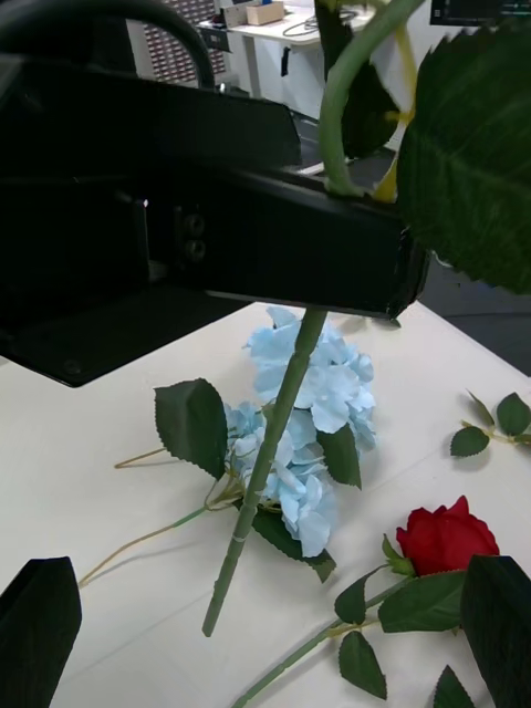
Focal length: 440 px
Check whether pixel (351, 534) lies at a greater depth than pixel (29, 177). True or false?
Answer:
True.
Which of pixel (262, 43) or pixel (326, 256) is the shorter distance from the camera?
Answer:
Pixel (326, 256) is in front.
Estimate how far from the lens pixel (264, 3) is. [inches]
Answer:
Its depth is about 96.9 inches.
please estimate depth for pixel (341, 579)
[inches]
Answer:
Looks like 14.1 inches.
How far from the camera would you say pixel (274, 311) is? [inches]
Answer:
Close to 17.7 inches.
